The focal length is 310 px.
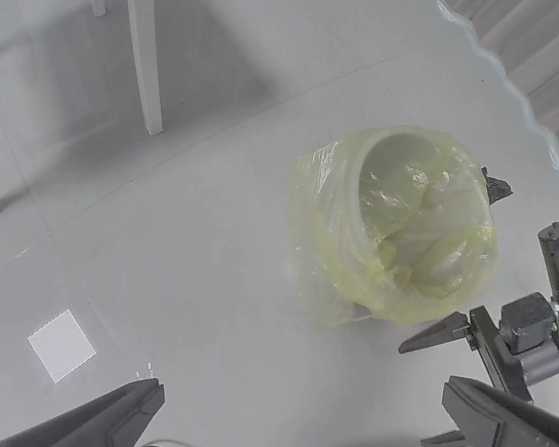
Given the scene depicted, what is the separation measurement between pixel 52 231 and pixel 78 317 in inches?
5.69

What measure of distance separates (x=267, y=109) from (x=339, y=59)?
0.898 ft

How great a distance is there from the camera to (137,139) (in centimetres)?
51.1

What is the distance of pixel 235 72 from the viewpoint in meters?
0.61

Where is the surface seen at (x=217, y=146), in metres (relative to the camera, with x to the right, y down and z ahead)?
(-0.113, -0.140, 0.549)

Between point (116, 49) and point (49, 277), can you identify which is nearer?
point (49, 277)

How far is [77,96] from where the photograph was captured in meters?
0.50

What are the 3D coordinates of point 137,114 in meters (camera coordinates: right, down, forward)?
(-0.263, -0.203, 0.525)

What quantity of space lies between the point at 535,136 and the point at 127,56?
1.35 meters

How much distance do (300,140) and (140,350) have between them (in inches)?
18.61

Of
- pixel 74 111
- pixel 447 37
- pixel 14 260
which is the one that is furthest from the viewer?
pixel 447 37

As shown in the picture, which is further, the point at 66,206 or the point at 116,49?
the point at 116,49

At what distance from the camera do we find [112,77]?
0.53 m

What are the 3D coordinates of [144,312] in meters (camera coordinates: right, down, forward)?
(-0.207, 0.134, 0.436)

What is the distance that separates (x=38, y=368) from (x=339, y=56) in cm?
89.1

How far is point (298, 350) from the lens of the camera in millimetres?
483

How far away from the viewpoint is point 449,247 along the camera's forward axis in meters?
0.37

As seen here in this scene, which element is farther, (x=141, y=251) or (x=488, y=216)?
(x=141, y=251)

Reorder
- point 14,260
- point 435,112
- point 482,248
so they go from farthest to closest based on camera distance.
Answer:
point 435,112, point 14,260, point 482,248

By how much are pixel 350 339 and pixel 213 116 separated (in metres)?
0.48

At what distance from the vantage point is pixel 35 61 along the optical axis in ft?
1.62

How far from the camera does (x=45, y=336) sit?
14.97 inches

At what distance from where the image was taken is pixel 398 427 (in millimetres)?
487
